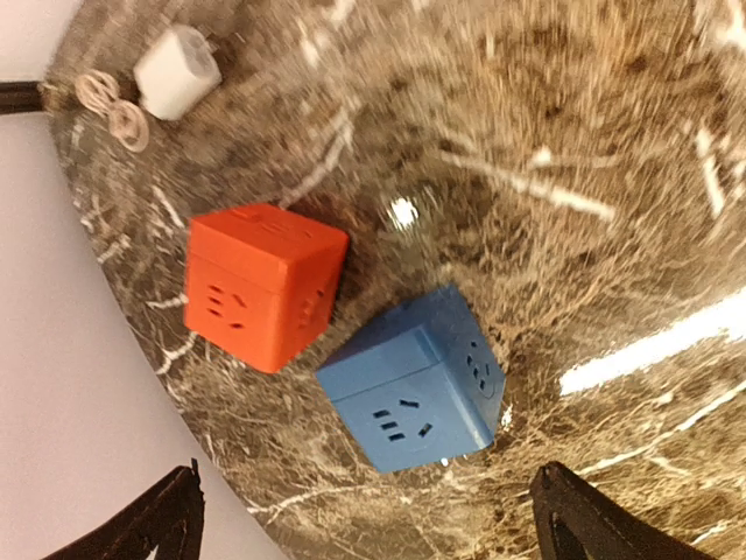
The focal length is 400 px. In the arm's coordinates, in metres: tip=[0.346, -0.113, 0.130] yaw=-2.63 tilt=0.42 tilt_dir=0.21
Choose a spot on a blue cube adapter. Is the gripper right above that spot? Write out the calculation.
Blue cube adapter: pixel (415, 384)
Going straight down, the gripper lands at: (433, 382)
Error right in the image ≈ -0.007 m
Error up in the image ≈ -0.003 m
Image right, in the arm's axes = (cos(yaw), sin(yaw)) = (cos(-2.63), sin(-2.63)) = (-0.872, -0.490)
Image up, in the arm's axes = (-sin(yaw), cos(yaw)) = (0.490, -0.872)
Move = error right * image right + error up * image up = -0.007 * (-0.872, -0.490) + (-0.003) * (0.490, -0.872) = (0.005, 0.006) m
Target = tip + move = (0.346, -0.113) + (0.005, 0.006) = (0.351, -0.107) m
Length of the move = sqrt(0.005^2 + 0.006^2) = 0.008 m
Lined up (within 0.02 m)? 0.008 < 0.02, so yes
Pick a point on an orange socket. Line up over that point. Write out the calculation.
Orange socket: pixel (265, 263)
Going straight down, the gripper lands at: (433, 382)
Error right in the image ≈ -0.072 m
Error up in the image ≈ 0.040 m
Image right, in the arm's axes = (cos(yaw), sin(yaw)) = (cos(-2.63), sin(-2.63)) = (-0.872, -0.490)
Image up, in the arm's axes = (-sin(yaw), cos(yaw)) = (0.490, -0.872)
Move = error right * image right + error up * image up = -0.072 * (-0.872, -0.490) + 0.040 * (0.490, -0.872) = (0.082, 0.000) m
Target = tip + move = (0.346, -0.113) + (0.082, 0.000) = (0.428, -0.113) m
Length of the move = sqrt(0.082^2 + 0.000^2) = 0.082 m
Lined up to begin with (within 0.02 m)? 0.082 >= 0.02, so no
